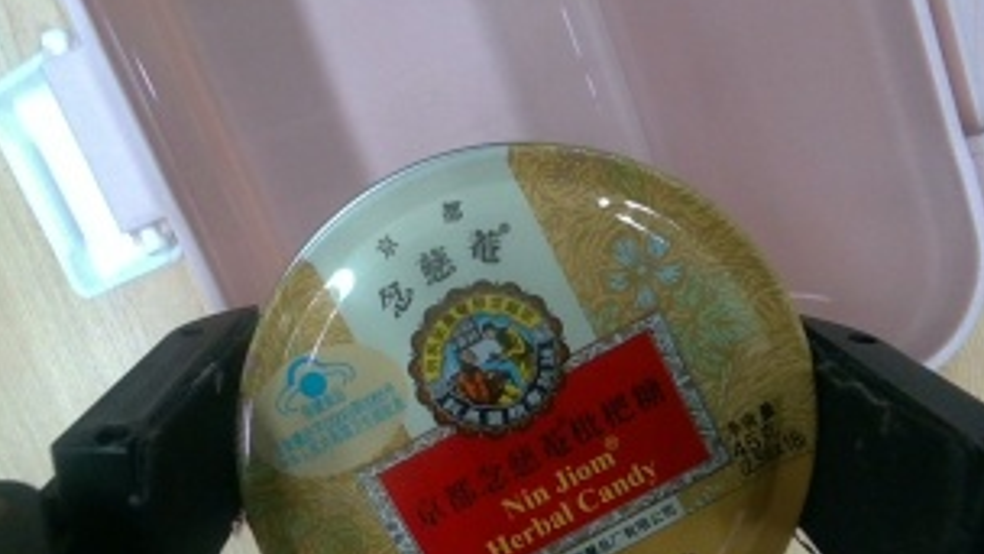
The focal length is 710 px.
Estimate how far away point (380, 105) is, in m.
0.25
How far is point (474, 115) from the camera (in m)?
0.25
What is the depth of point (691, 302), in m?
0.08
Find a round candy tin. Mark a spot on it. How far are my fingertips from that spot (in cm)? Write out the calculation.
Where the fingertips would meet: at (498, 364), depth ≈ 11.2 cm
Round candy tin: at (525, 458), depth ≈ 7.7 cm
Ahead = object depth − fingertip depth = 7.7 − 11.2 = -3.5 cm
Right of the fingertips ≈ 0.0 cm
Down from the fingertips ≈ 0.8 cm
Distance = √(ahead² + right² + down²) = √((-3.5)² + 0.0² + 0.8²) = 3.6 cm
